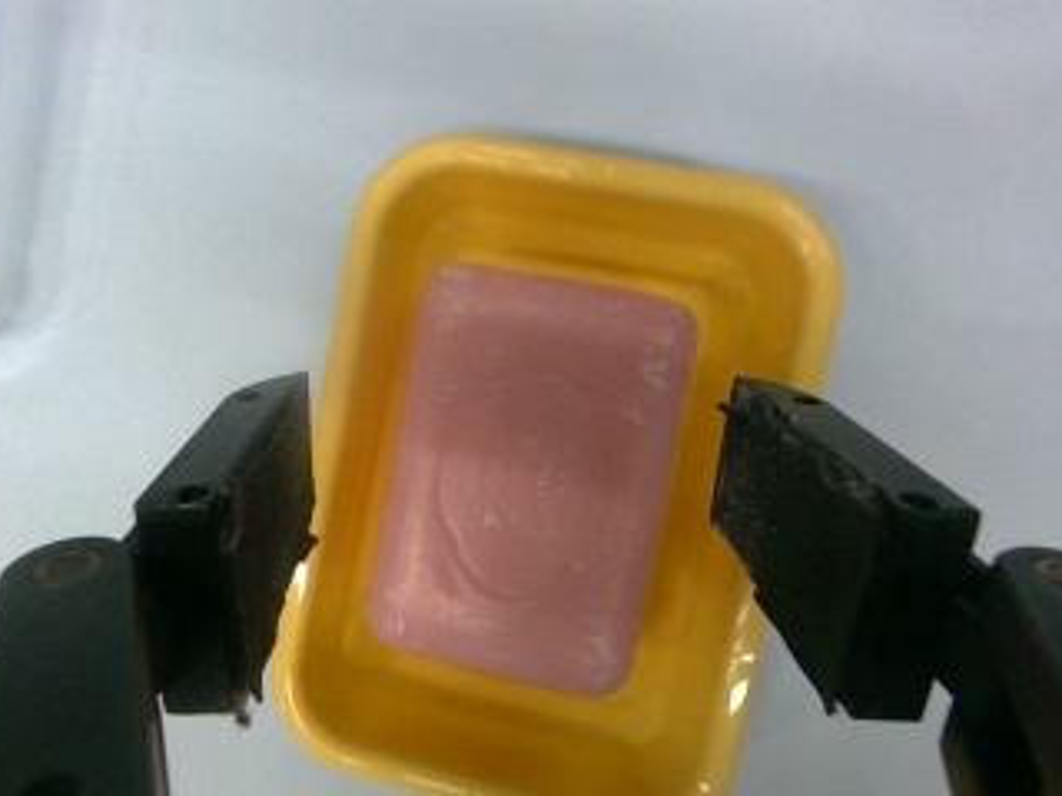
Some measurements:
Query: Before I do anything, I need to know how wide the pink soap bar is. No need to be exact. Say it as you would aloud.
Result: fifty-one millimetres
Query: Please estimate the real-world length of the pink soap bar, taking its longest visible dimension. No need to be exact. Say it as you would aloud.
Result: seventy-six millimetres
Query: Camera-to-pink soap bar range? No need to be exact. Say it as you would aloud.
Result: one hundred thirty-two millimetres
